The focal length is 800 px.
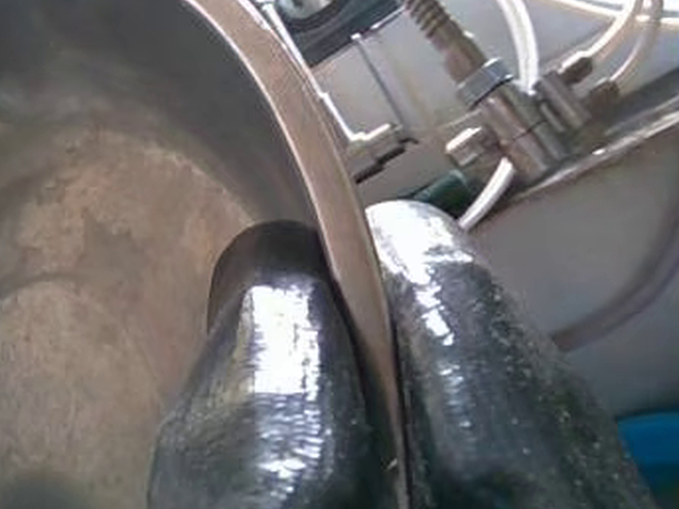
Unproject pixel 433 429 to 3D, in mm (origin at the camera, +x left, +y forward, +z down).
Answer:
(-7, 63, 14)

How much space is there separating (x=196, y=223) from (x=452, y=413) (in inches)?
3.31

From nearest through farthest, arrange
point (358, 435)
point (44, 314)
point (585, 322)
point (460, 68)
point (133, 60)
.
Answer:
1. point (358, 435)
2. point (133, 60)
3. point (44, 314)
4. point (460, 68)
5. point (585, 322)

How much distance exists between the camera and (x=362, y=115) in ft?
1.749

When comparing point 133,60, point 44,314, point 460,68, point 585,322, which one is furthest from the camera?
point 585,322

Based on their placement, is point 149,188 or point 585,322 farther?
point 585,322

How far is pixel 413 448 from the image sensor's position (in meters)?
0.066

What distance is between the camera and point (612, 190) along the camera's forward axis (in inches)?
19.16

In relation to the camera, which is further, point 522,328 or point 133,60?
point 133,60

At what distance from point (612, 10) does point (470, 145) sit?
0.148 meters

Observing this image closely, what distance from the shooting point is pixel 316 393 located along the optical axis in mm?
62

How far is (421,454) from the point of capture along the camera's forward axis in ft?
0.207

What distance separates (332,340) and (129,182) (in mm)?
92

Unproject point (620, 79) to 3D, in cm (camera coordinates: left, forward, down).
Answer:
(-11.8, 34.3, -7.4)

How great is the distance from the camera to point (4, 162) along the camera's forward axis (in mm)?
168

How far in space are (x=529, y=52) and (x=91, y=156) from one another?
0.395 m

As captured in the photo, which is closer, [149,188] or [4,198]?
[149,188]

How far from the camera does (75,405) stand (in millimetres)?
153

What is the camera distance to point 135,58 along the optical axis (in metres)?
0.130

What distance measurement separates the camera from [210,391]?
0.063 metres

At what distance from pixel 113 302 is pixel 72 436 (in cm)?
2.9

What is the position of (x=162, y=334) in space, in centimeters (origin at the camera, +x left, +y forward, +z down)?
(3.3, 14.1, 1.5)

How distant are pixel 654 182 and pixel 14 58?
41.1 centimetres
